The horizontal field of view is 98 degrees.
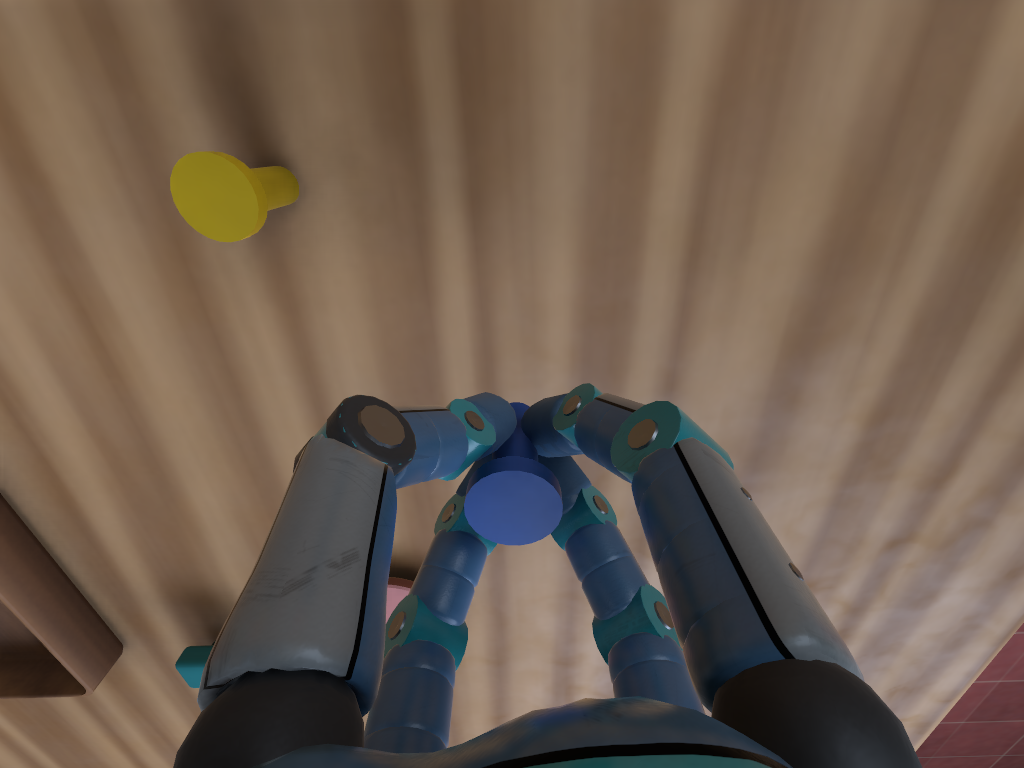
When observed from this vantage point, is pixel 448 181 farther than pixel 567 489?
Yes

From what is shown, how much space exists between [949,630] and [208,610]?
0.447 metres

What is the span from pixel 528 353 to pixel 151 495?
0.198 meters

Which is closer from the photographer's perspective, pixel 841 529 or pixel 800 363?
pixel 800 363

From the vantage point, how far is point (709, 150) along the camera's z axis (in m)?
0.144

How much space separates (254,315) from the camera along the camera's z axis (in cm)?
17.1

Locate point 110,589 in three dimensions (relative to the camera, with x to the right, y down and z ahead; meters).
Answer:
(-0.228, 0.117, 0.250)

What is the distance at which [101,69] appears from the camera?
0.437ft

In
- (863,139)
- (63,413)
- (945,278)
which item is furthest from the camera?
(63,413)

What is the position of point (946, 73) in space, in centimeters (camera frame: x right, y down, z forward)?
(13.2, -9.4, 13.4)

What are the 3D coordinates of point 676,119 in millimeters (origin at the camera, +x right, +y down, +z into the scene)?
(52, -84, 140)

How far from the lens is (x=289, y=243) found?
158mm

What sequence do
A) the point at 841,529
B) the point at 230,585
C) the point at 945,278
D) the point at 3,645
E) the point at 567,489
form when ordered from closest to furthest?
1. the point at 567,489
2. the point at 945,278
3. the point at 841,529
4. the point at 230,585
5. the point at 3,645

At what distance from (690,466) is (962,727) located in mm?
3038

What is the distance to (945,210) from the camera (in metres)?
0.153

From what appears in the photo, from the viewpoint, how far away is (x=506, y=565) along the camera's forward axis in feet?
0.791

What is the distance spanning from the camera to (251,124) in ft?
0.460

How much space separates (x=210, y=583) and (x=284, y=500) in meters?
0.252

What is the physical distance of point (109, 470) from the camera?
208 millimetres

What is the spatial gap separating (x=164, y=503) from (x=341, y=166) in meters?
0.189

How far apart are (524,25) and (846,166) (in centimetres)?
11.4

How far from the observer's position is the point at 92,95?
5.37 inches

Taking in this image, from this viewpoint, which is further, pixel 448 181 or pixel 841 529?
pixel 841 529
